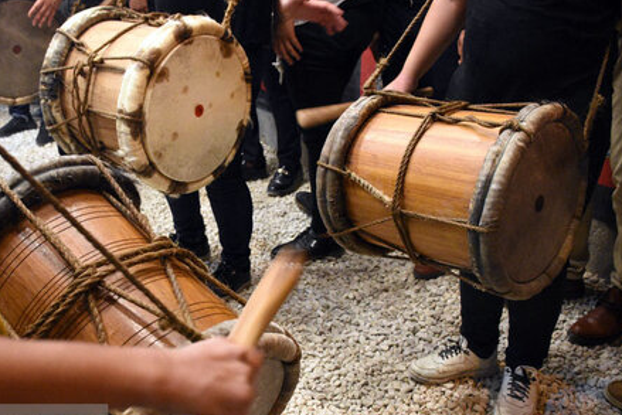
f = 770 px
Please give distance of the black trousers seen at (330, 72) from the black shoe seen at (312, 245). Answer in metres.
0.57
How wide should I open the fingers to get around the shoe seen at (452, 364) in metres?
0.09
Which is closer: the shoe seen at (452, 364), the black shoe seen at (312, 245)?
shoe
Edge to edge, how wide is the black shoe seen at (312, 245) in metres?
0.09
